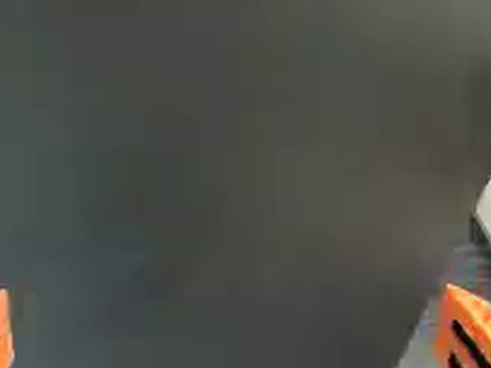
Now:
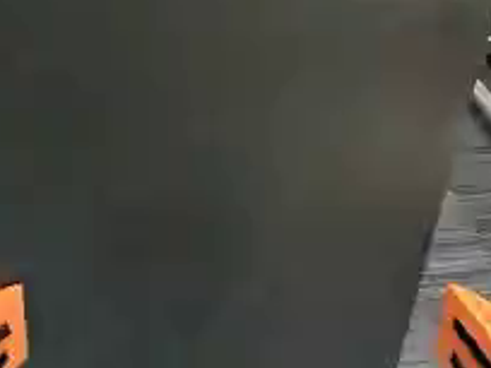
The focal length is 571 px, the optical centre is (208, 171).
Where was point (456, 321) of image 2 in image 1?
on the gripper
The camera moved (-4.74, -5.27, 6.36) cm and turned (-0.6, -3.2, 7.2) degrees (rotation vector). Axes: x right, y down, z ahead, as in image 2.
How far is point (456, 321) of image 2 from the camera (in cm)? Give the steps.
In image 1: it moves with the camera, so can't triangulate
Depth ≈ 17.1 cm
